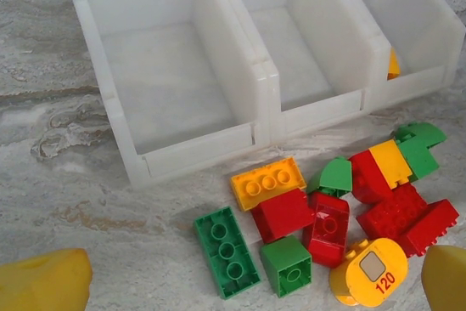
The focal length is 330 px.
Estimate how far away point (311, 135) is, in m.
0.344
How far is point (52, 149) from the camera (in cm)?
27.9
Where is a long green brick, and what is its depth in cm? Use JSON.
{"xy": [227, 251], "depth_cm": 26.6}
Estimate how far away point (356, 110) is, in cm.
32.8
